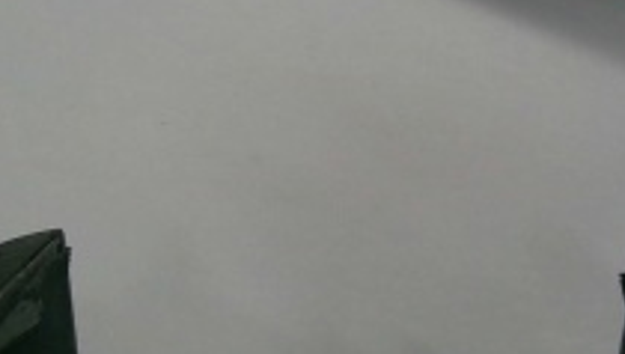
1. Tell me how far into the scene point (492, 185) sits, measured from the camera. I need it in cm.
16.1cm.
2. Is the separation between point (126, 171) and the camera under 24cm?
Yes.
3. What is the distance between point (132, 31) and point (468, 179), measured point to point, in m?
0.115m.
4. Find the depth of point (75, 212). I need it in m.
0.163m.
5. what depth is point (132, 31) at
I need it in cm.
20.5cm.
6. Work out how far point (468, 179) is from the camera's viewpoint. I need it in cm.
16.2cm.
